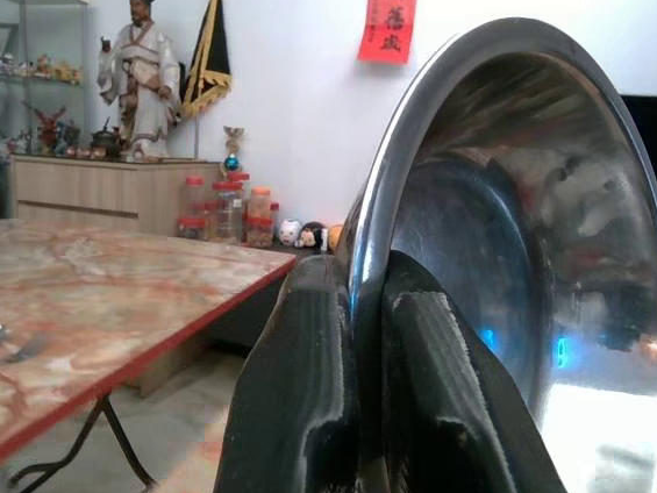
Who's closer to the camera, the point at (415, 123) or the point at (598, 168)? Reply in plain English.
The point at (415, 123) sits closer.
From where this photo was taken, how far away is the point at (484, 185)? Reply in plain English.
The camera is 16.6 cm from the point at (484, 185).
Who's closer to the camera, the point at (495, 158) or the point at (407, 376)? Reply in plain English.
The point at (407, 376) is nearer.
